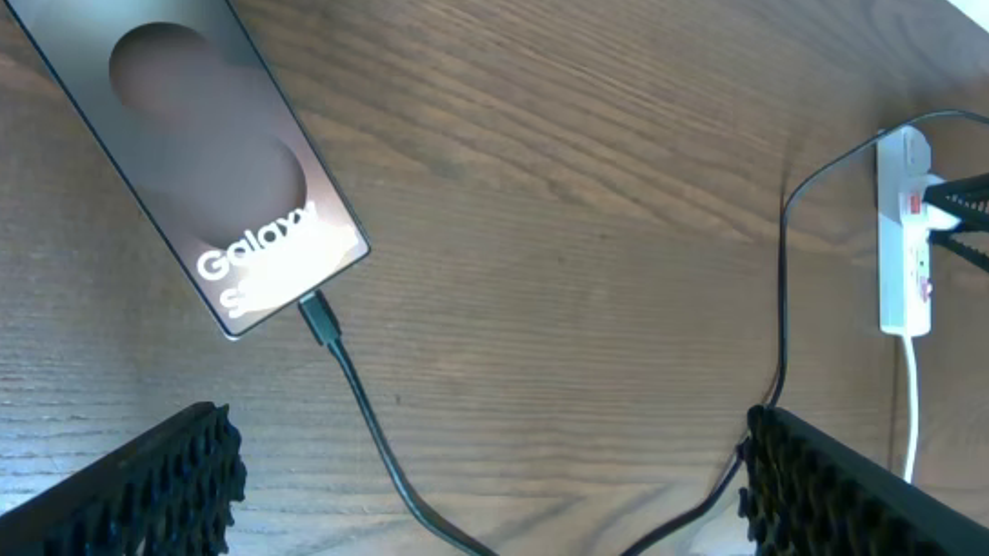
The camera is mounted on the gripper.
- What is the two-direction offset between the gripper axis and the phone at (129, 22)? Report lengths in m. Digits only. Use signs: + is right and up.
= (-0.156, 0.043)
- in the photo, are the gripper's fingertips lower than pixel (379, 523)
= no
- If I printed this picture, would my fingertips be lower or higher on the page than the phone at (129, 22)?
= lower
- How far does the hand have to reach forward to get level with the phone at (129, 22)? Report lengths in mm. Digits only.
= 185
